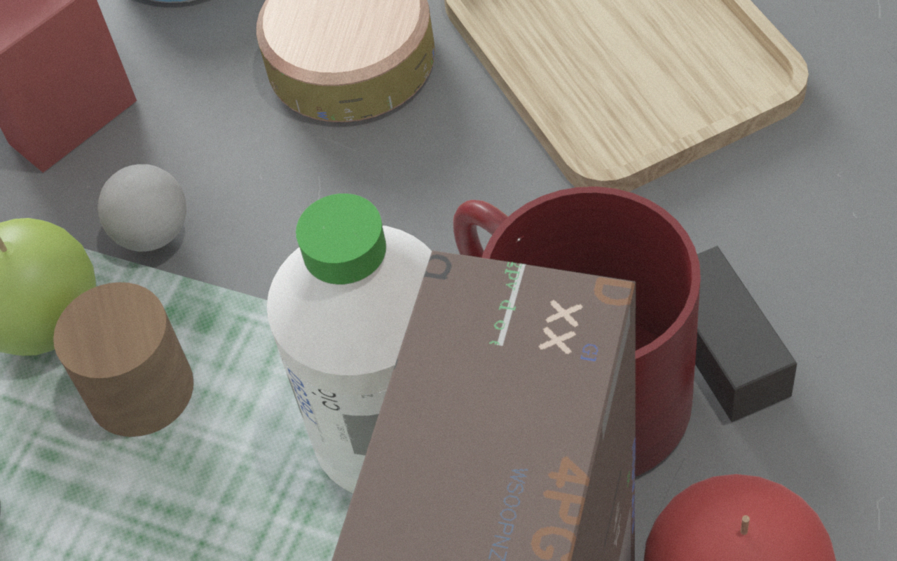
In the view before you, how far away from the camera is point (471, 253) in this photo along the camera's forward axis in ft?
2.095

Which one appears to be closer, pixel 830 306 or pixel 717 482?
pixel 717 482

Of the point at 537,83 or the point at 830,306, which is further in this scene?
the point at 537,83

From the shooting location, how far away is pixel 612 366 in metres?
0.420

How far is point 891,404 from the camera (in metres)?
0.628

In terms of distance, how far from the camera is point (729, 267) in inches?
25.28

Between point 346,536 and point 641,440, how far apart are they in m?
0.222

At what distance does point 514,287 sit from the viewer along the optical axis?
0.438 meters

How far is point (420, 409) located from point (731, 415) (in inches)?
9.59

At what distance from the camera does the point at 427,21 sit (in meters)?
0.736

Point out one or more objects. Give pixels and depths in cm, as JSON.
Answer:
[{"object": "block", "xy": [738, 343], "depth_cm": 62.1}, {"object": "ball", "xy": [141, 207], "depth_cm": 67.9}]

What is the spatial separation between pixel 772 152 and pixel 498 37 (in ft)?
0.494

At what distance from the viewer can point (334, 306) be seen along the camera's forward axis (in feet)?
1.758

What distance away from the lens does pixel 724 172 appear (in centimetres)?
70.6

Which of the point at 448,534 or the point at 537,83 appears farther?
the point at 537,83

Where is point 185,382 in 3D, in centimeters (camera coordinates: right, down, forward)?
(-11.2, 4.4, 65.2)

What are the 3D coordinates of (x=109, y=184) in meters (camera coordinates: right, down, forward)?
(-0.152, -0.043, 0.686)

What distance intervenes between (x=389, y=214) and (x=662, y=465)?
7.06 inches
